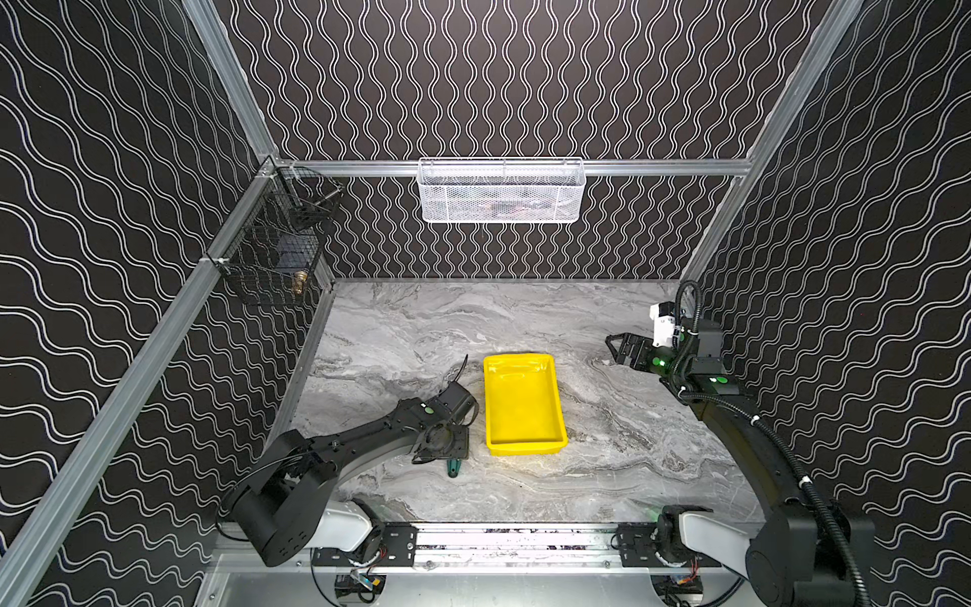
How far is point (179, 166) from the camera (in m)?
0.67
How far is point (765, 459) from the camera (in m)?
0.48
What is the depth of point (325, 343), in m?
1.08
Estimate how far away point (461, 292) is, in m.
1.20
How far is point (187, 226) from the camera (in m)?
0.68
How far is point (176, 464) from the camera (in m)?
0.66
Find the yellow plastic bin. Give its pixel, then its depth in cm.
(523, 406), 93.5 cm
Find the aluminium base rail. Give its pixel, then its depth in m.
(438, 547), 0.768 m
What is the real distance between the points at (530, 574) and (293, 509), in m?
0.51
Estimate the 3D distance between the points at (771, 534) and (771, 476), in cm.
6.5
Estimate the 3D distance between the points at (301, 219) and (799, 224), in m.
1.15
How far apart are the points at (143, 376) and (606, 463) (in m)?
0.88
